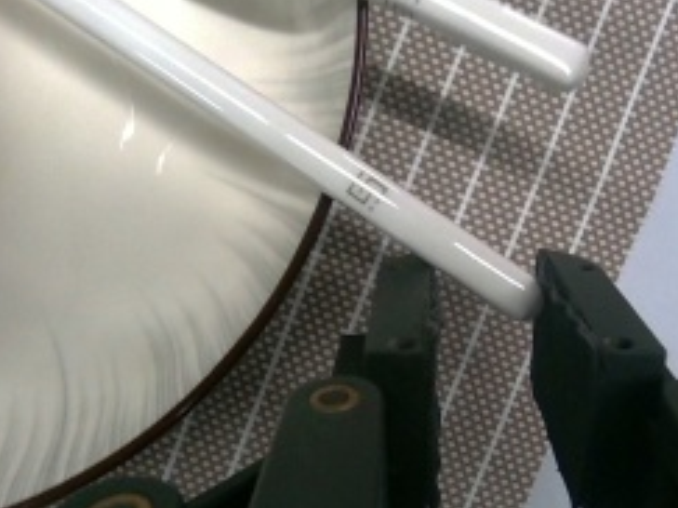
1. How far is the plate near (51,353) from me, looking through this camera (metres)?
Approx. 0.129 metres.
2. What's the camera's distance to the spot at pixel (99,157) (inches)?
Approx. 5.1 inches.
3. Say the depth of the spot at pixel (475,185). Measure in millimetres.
Approx. 128 millimetres.
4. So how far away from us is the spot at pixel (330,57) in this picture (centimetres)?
Approx. 10.7 centimetres.
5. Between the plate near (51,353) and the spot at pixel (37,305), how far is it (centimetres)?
Approx. 1.0 centimetres.
